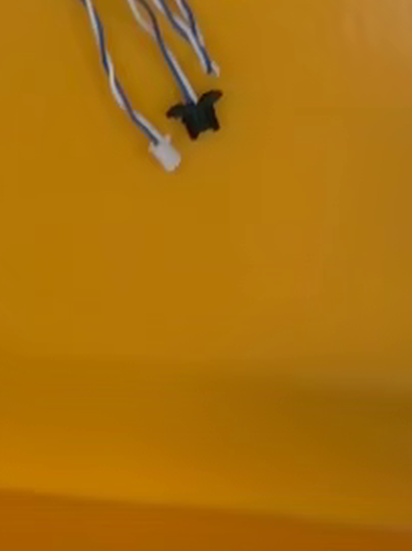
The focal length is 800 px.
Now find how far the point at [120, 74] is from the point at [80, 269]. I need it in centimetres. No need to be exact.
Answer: I'd say 6 cm.
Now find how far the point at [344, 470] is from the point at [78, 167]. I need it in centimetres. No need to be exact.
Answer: I'd say 13 cm.
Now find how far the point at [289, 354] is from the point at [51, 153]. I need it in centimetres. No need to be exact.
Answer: I'd say 10 cm.
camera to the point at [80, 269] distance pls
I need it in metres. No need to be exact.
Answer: Close to 0.23 m.
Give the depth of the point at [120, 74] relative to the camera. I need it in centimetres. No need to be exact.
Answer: 21 cm, roughly.
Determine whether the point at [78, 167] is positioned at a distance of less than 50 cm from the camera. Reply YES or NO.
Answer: YES
